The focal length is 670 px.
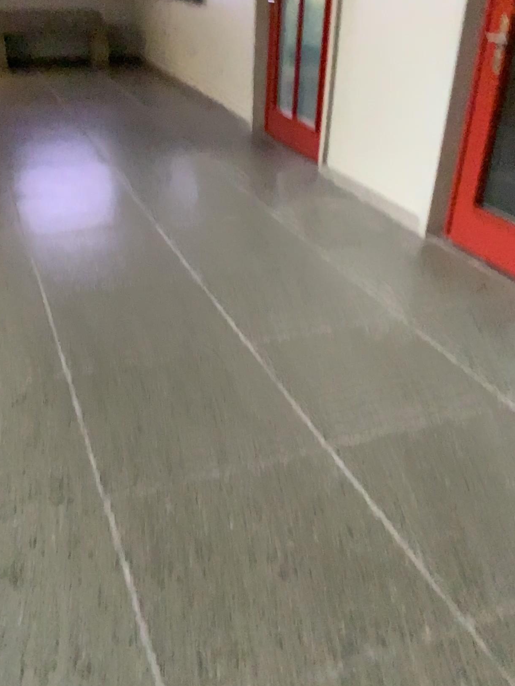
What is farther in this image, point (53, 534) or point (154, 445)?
point (154, 445)

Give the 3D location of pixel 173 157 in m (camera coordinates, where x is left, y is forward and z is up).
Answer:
(0.60, 4.76, 1.32)

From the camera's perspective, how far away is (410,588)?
162 centimetres

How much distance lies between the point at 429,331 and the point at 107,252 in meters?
1.59

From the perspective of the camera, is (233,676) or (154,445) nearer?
(233,676)

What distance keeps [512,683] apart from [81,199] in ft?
11.1

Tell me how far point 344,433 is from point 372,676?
818 millimetres

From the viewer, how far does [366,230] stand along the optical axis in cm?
365

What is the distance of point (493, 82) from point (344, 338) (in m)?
1.62

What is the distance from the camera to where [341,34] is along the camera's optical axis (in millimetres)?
4153

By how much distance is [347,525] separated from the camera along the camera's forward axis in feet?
5.87

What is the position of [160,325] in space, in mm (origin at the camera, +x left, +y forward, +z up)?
(386, 2670, 69)

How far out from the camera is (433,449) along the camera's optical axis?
6.78ft

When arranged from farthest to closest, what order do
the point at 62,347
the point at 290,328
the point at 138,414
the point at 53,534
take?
the point at 290,328 → the point at 62,347 → the point at 138,414 → the point at 53,534

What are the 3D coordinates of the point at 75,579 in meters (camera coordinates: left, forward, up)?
(0.44, 1.60, -0.56)

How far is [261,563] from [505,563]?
1.99 ft

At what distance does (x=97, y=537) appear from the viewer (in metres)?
1.71

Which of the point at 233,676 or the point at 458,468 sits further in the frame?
the point at 458,468

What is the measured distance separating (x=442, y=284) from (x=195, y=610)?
80.7 inches

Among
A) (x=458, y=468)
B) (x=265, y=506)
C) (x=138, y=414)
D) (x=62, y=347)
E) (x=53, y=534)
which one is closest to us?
(x=53, y=534)

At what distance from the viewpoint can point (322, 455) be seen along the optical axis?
2.03 meters

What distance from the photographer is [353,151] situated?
4175 mm

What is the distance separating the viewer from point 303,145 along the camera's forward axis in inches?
193
